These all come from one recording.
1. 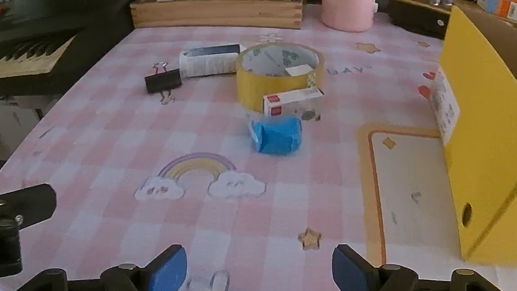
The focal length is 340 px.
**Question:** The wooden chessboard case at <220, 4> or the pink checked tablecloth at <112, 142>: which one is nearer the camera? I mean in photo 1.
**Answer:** The pink checked tablecloth

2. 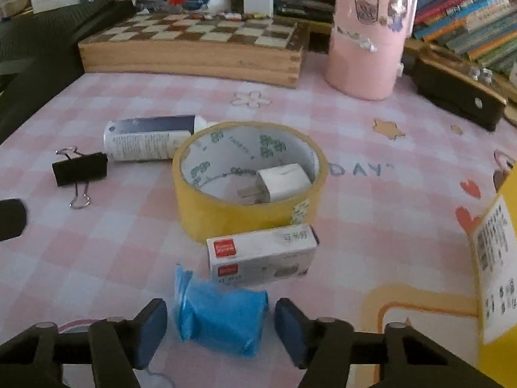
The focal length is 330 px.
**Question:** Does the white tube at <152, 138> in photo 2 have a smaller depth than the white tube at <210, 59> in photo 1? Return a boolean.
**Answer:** True

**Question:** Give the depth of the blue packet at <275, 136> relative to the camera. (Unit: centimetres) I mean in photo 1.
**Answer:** About 28.0cm

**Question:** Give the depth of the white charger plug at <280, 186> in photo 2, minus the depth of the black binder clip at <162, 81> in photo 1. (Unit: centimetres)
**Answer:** -17.2cm

